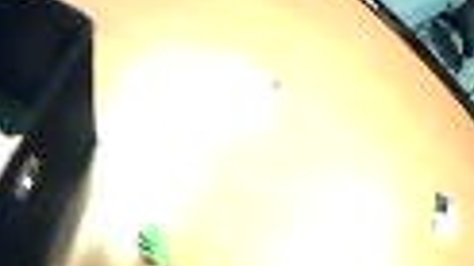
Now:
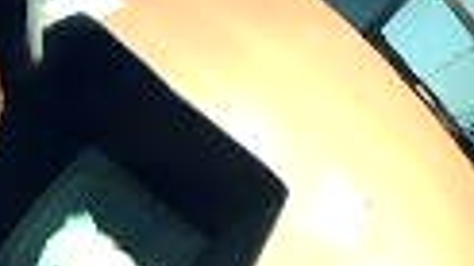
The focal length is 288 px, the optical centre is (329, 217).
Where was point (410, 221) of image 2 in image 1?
[336, 102]
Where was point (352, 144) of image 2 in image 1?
[256, 27]
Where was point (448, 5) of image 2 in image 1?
out of view
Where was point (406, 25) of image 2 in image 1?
out of view
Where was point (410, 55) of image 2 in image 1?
out of view
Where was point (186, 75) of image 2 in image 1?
out of view
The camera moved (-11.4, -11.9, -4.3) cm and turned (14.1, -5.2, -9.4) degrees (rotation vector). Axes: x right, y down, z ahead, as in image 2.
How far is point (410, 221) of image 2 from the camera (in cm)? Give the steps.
Same point in image 1: (336, 102)
Lens distortion: too large to triangulate
Estimated depth ≈ 82.4 cm
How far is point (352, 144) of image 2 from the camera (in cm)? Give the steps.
Same point in image 1: (256, 27)
Lens distortion: too large to triangulate
Estimated depth ≈ 76.2 cm
